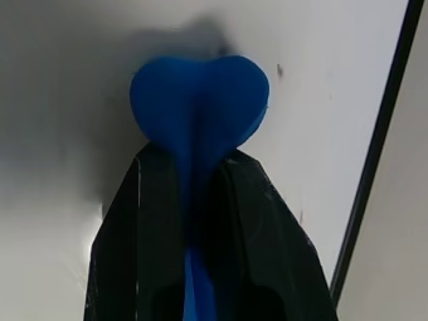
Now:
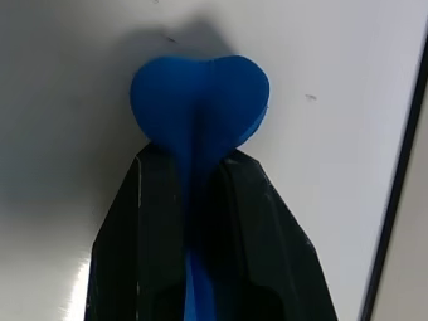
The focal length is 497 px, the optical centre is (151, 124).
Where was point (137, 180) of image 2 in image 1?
on the gripper
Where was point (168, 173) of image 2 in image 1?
on the gripper
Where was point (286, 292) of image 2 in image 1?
on the gripper
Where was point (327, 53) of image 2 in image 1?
out of view
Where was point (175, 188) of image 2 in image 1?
on the gripper
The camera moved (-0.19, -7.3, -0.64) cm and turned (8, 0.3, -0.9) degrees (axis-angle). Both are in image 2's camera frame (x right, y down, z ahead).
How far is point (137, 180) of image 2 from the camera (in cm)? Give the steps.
Match in image 1: it moves with the camera, so can't triangulate
Estimated depth: about 10.2 cm
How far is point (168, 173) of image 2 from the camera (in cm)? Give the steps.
Match in image 1: it moves with the camera, so can't triangulate
Estimated depth: about 10.4 cm
